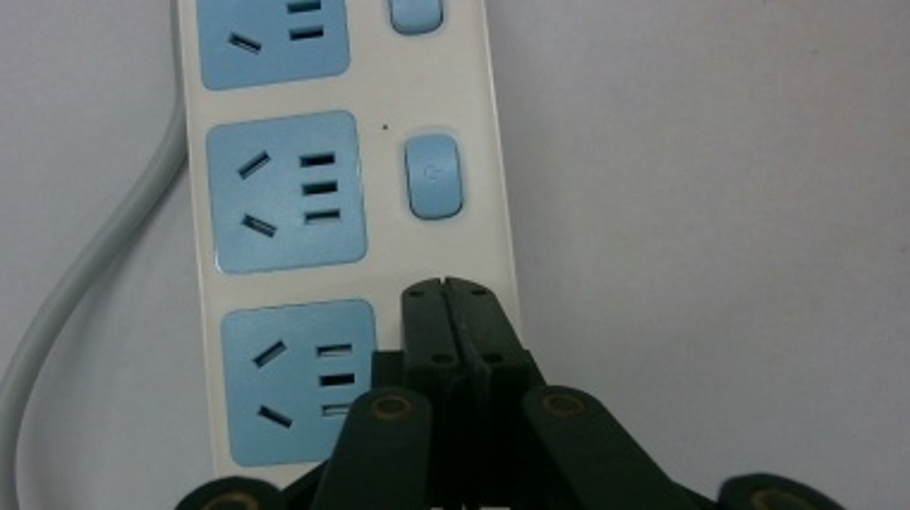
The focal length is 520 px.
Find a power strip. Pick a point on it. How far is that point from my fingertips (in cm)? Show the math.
Where the fingertips would meet: at (446, 322), depth: about 11.4 cm
Power strip: at (350, 197), depth: about 11.6 cm
Ahead = object depth - fingertip depth = 11.6 - 11.4 = 0.2 cm
Right of the fingertips: about -2.1 cm
Down from the fingertips: about -2.8 cm
Distance = sqrt(ahead^2 + right^2 + down^2) = sqrt(0.2^2 + (-2.1)^2 + (-2.8)^2) = 3.5 cm
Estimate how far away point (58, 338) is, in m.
0.148
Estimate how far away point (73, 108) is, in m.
0.152
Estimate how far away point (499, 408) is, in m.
0.076
